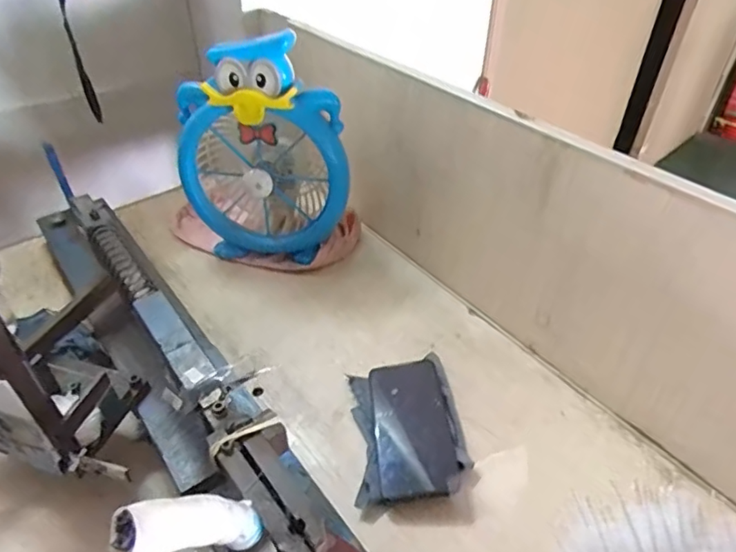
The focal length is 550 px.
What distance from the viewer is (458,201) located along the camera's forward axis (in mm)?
704

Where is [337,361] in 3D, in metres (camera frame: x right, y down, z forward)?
(-0.036, 0.104, 0.670)

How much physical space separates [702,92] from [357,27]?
1.940 meters

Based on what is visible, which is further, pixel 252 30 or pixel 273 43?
pixel 252 30

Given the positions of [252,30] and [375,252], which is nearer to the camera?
[375,252]

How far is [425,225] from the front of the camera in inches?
30.17

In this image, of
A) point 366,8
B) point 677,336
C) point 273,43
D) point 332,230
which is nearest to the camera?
point 677,336

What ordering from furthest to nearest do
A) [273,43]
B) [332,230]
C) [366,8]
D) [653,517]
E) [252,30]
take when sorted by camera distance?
[366,8]
[252,30]
[332,230]
[273,43]
[653,517]

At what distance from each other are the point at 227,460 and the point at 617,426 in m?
0.426

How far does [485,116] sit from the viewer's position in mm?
603

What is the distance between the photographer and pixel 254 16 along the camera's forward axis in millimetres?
898

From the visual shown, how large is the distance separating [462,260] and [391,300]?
109 millimetres

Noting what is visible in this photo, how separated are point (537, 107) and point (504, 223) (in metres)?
1.468

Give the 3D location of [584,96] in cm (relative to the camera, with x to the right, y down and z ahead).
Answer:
(80.8, -66.9, 206.0)

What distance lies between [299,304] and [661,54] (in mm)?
1944

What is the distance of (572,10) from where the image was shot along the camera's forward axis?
1742 mm

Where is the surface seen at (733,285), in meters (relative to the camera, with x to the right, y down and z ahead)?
(0.303, 0.008, 0.458)

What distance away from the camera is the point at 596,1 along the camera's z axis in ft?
5.848

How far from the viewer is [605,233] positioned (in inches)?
21.08

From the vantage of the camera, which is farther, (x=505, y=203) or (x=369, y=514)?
(x=505, y=203)

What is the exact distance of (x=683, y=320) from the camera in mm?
511

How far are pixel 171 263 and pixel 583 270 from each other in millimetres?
560

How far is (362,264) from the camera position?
31.55 inches
